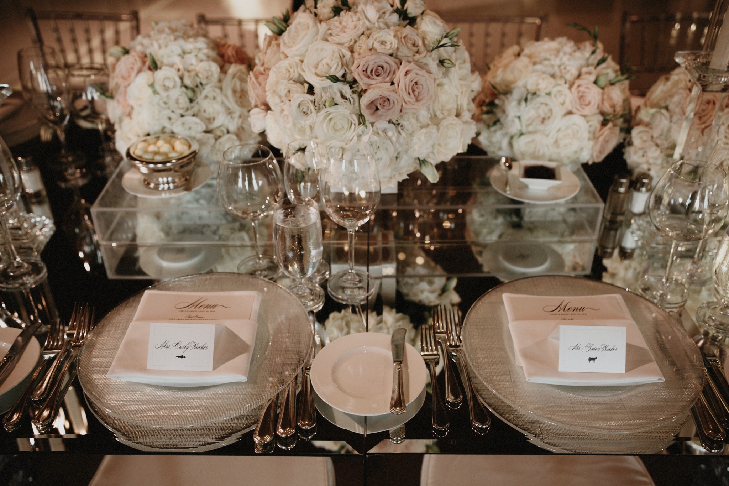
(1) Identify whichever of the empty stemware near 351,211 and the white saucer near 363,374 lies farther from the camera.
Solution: The empty stemware
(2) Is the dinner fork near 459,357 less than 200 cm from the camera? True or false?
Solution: True
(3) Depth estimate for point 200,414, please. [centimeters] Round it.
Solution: About 99 cm
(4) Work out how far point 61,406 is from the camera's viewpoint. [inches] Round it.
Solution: About 41 in
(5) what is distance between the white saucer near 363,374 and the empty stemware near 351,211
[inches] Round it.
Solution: About 11 in
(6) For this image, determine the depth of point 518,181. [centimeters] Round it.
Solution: About 145 cm
